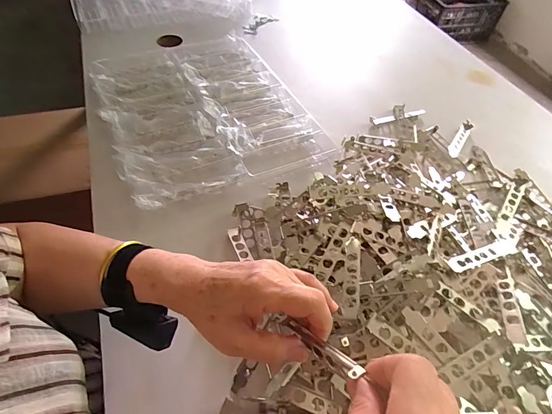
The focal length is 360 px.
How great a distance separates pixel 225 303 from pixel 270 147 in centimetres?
37.3

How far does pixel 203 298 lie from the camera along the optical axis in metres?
0.302

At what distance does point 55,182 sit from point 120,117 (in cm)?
47.6

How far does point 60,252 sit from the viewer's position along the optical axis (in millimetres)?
357

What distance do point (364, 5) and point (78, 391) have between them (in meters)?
1.137

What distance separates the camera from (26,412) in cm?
24.6

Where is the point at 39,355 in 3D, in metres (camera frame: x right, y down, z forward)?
(-0.175, 0.110, 0.270)

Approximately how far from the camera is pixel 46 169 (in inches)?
37.14

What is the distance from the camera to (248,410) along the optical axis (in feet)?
1.221

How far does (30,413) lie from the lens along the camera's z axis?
247 mm

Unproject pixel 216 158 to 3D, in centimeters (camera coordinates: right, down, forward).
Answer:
(-9.5, -7.7, 58.0)

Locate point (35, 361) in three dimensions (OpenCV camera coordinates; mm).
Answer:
(-175, 113, 265)

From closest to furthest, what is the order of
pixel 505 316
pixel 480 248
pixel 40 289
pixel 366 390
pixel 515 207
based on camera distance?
pixel 366 390 < pixel 40 289 < pixel 505 316 < pixel 480 248 < pixel 515 207

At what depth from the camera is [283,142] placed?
62.3 cm

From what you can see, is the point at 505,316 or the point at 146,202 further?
the point at 146,202

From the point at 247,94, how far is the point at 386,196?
0.340 metres

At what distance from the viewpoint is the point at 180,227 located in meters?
0.538

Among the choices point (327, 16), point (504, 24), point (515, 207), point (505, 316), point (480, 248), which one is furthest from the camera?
point (504, 24)

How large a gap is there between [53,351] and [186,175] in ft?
1.065

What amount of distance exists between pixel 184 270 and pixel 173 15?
0.793 m

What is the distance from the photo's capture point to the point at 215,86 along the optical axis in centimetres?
68.1

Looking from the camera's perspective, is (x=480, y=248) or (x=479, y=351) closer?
(x=479, y=351)
